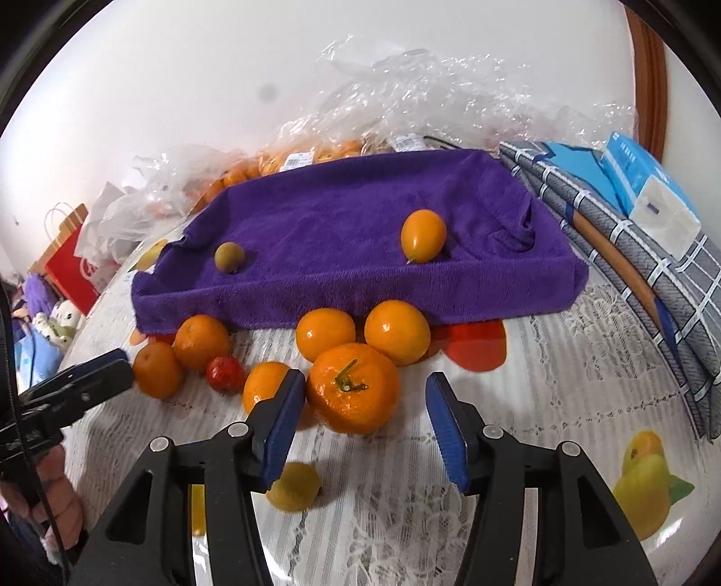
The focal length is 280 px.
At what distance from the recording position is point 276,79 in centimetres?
33.5

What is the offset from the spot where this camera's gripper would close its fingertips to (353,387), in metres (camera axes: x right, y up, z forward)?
(-0.006, 0.004, -0.021)

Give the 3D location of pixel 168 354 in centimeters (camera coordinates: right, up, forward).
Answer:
(-13.2, -3.2, 15.0)

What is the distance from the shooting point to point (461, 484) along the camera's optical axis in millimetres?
64

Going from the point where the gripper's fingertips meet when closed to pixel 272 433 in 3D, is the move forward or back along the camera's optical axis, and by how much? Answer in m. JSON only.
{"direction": "back", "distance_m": 0.055}

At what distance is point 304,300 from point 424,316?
0.067 metres

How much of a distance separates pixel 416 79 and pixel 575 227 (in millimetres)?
316

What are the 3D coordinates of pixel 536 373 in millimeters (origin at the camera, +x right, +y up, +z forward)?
(92, -36, 127)

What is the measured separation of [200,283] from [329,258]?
0.426 feet

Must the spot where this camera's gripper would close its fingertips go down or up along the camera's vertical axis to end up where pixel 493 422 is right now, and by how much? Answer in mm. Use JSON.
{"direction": "down", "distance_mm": 20}

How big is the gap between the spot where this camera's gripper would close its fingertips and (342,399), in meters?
0.025

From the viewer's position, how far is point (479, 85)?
290mm

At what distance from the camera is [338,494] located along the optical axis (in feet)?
0.348

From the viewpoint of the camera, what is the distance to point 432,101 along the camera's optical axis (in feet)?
1.025

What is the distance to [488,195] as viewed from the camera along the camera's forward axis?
219mm

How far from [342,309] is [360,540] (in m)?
0.120

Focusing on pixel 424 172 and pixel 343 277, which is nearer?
pixel 343 277

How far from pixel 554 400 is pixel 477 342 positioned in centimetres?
5.6

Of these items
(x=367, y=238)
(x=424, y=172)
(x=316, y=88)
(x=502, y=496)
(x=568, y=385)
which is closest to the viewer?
(x=502, y=496)

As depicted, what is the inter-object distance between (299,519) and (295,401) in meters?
0.062

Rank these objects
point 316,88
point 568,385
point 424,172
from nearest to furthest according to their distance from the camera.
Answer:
point 568,385
point 424,172
point 316,88

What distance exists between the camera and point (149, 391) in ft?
0.457

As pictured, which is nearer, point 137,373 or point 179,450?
point 179,450

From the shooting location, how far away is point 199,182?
1.074 ft

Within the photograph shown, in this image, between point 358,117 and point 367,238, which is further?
point 358,117

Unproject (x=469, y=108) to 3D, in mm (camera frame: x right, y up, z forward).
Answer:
(153, 293, 312)

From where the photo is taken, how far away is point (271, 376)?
125 millimetres
